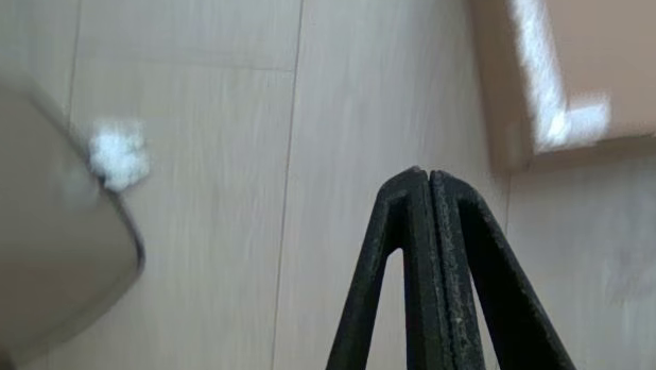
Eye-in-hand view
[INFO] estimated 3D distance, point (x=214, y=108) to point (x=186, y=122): 1.1in
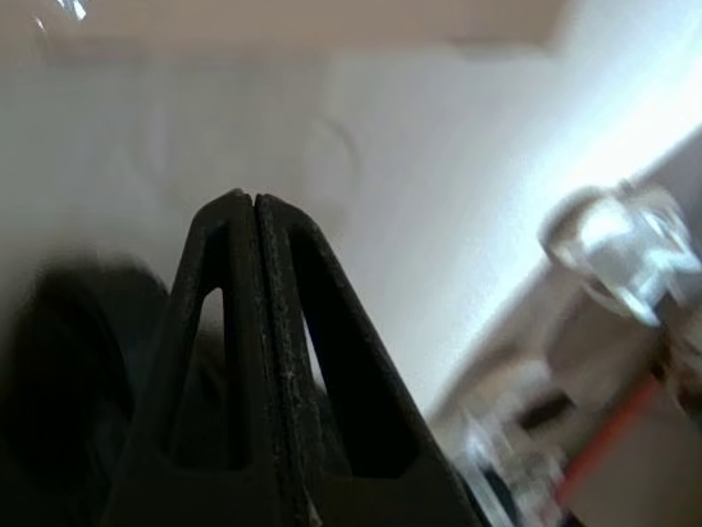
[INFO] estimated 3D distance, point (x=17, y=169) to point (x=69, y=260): 3.7in
